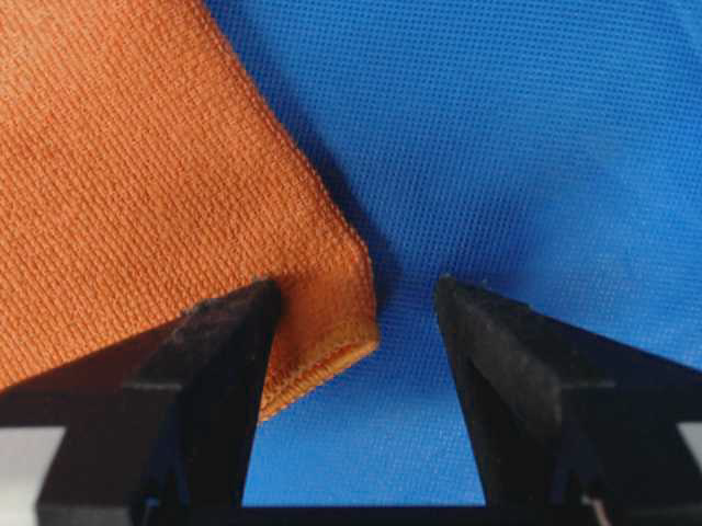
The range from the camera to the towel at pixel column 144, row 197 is 16.1 centimeters.
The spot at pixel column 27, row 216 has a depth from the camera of 16.3 centimeters.
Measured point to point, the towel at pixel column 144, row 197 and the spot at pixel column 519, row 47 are 9.2 centimeters apart.
